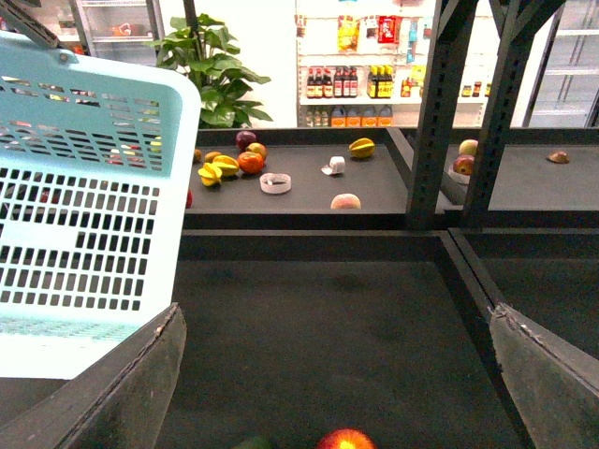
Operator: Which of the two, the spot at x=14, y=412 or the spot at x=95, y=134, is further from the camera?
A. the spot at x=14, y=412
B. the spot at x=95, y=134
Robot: A
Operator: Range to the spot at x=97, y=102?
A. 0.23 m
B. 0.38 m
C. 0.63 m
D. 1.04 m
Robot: B
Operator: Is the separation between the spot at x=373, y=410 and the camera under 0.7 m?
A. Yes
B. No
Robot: A
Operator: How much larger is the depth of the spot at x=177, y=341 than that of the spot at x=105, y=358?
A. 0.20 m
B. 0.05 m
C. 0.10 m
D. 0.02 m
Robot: D
